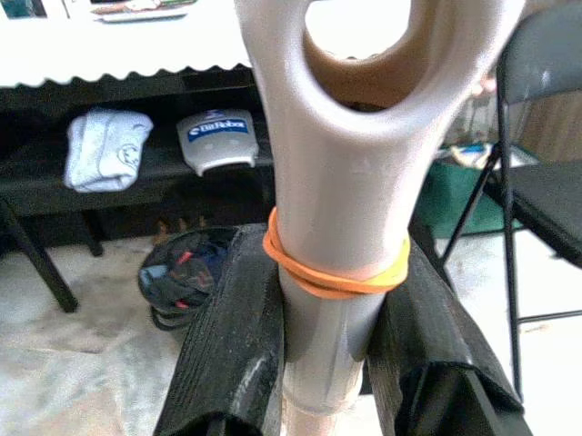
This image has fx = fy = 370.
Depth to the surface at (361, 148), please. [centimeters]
6.1 centimeters
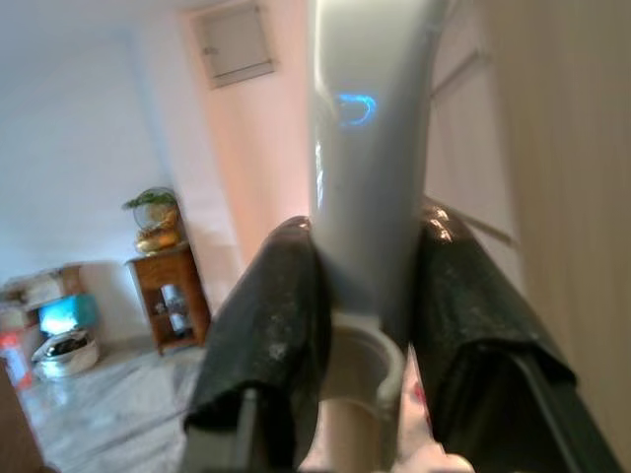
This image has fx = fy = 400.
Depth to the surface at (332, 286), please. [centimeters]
7.0 centimeters
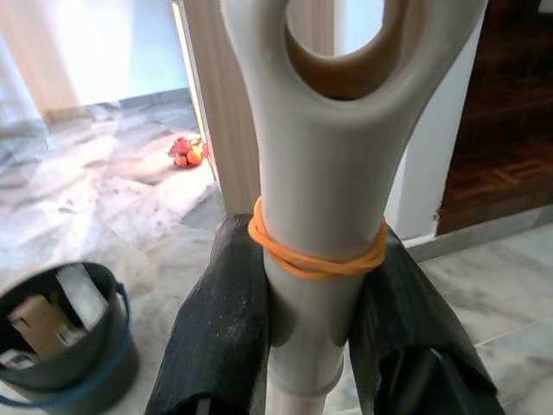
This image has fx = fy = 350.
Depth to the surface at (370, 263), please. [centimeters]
6.3 centimeters
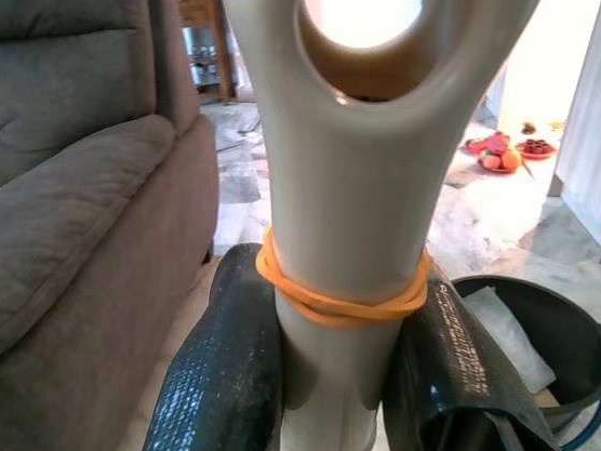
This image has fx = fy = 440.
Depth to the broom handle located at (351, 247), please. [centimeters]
5.8 centimeters
